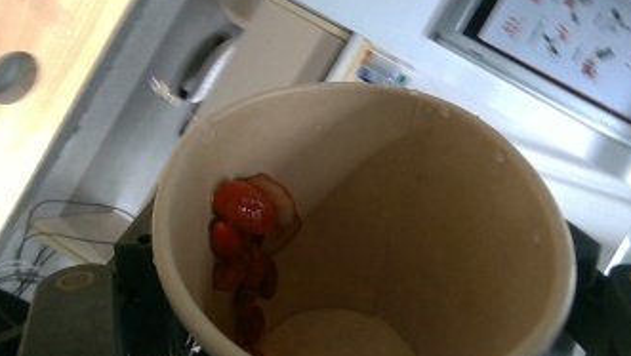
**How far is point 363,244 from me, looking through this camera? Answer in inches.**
It's roughly 5.6 in from the lens.

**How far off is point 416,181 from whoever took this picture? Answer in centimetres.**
Maybe 11.4 cm.

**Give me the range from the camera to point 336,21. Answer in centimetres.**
Roughly 144.6 cm.

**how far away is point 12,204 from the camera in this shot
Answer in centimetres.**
Roughly 42.2 cm.

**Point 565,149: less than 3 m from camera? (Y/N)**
Y

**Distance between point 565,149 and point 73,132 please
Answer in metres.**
It's about 1.699 m.

